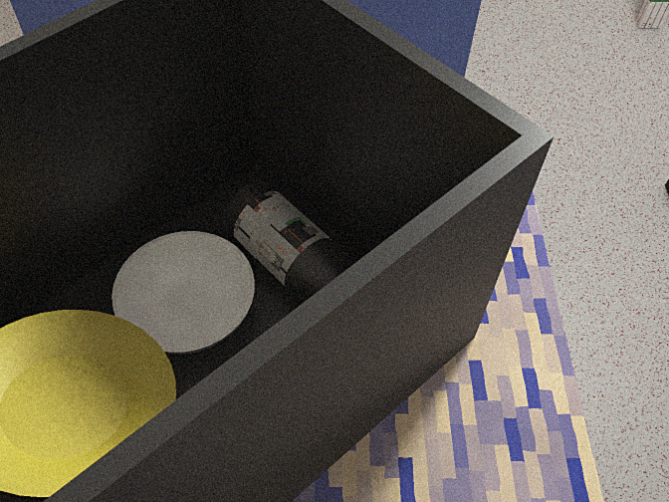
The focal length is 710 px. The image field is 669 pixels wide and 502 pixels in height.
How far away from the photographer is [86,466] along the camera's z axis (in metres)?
0.43

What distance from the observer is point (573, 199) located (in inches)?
71.91

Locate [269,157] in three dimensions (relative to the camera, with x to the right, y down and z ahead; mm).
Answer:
(-57, -82, 620)

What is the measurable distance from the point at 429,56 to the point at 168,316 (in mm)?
282

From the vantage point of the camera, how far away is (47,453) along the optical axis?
17.19 inches

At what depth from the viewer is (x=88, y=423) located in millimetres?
457

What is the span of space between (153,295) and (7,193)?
0.463 ft

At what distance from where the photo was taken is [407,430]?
1.660ft

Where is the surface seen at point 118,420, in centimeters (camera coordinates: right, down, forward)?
(-14.3, 11.3, 46.3)

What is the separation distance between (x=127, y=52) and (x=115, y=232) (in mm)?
162

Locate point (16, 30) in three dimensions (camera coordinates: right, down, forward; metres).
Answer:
(-1.000, -0.694, 2.173)

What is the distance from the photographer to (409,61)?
40.4 cm

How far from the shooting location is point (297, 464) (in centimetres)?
42.6

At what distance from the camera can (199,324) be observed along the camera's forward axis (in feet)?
1.78

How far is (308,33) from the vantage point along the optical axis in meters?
0.46
